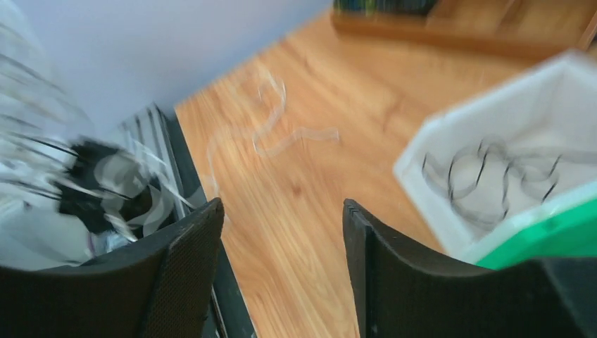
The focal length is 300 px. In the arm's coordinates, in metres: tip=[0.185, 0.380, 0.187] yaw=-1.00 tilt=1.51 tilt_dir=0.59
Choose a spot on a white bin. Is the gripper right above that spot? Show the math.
White bin: pixel (538, 112)
Spot straight below the gripper: (354, 297)
Gap right in the picture ≈ 0.213 m
Gap up in the picture ≈ 0.154 m
Picture right, in the arm's axes = (cos(yaw), sin(yaw)) = (cos(-1.00), sin(-1.00)) = (0.540, -0.841)
Picture up, in the arm's axes = (-sin(yaw), cos(yaw)) = (0.841, 0.540)
Move = gap right * picture right + gap up * picture up = 0.213 * (0.540, -0.841) + 0.154 * (0.841, 0.540) = (0.245, -0.096) m
New position = tip + move = (0.185, 0.380) + (0.245, -0.096) = (0.430, 0.284) m
Length of the move = sqrt(0.245^2 + (-0.096)^2) = 0.263 m
Lined up (within 0.02 m)? 0.263 >= 0.02, so no
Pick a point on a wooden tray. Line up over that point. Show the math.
Wooden tray: pixel (523, 36)
Spot straight below the gripper: (354, 297)
Gap right in the picture ≈ 0.236 m
Gap up in the picture ≈ 0.254 m
Picture right, in the arm's axes = (cos(yaw), sin(yaw)) = (cos(-1.00), sin(-1.00)) = (0.540, -0.841)
Picture up, in the arm's axes = (-sin(yaw), cos(yaw)) = (0.841, 0.540)
Move = gap right * picture right + gap up * picture up = 0.236 * (0.540, -0.841) + 0.254 * (0.841, 0.540) = (0.341, -0.061) m
New position = tip + move = (0.185, 0.380) + (0.341, -0.061) = (0.526, 0.319) m
Length of the move = sqrt(0.341^2 + (-0.061)^2) = 0.346 m
Lined up before moving (within 0.02 m)? 0.346 >= 0.02, so no
